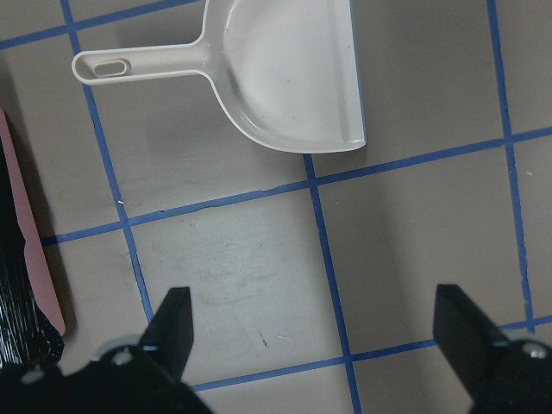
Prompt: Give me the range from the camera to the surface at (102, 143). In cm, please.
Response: 48.0 centimeters.

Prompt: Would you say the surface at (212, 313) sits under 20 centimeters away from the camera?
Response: No.

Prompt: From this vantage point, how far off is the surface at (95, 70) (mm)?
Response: 418 millimeters.

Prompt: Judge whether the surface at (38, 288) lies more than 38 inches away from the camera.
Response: No.

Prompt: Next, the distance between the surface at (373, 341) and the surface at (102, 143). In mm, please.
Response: 411 millimeters.

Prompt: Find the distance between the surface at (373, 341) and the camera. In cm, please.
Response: 49.5 centimeters.

